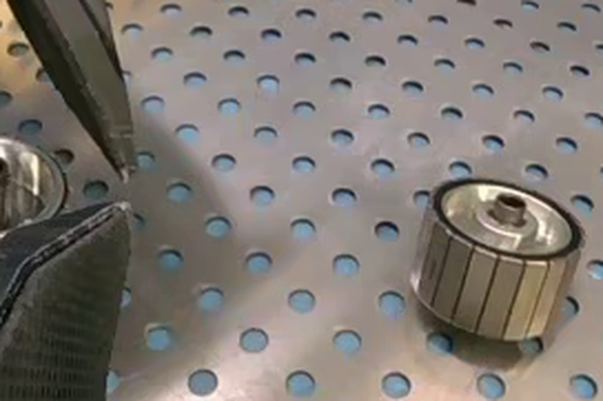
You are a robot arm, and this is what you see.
Would lifting the metal roller straight up in the picture leave it on the left side of the image?
[A] no [B] yes
[A] no
Does moving the metal roller to the image centre require increasing its x-coordinate?
[A] no [B] yes
[A] no
